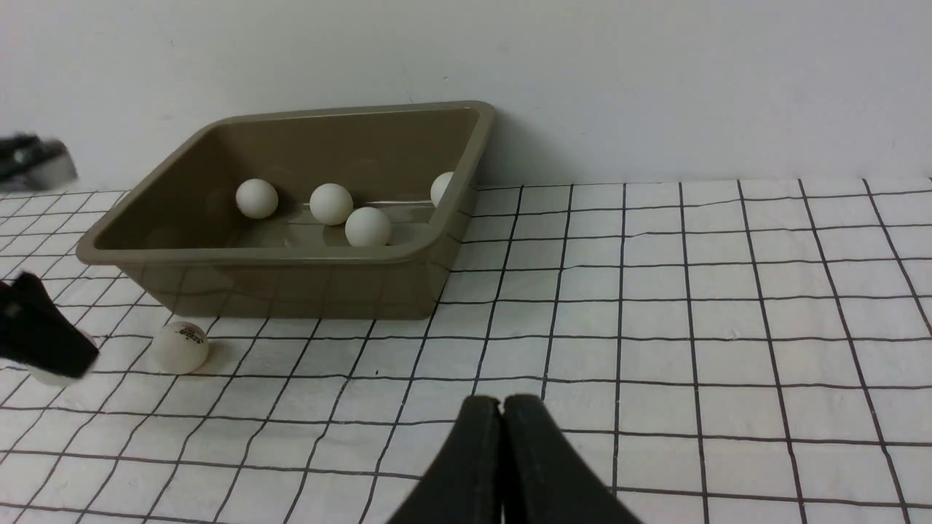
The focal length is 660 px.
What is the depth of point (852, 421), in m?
0.379
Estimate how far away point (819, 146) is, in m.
0.547
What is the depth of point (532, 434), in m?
0.098
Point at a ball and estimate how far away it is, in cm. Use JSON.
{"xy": [257, 195], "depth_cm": 65.0}
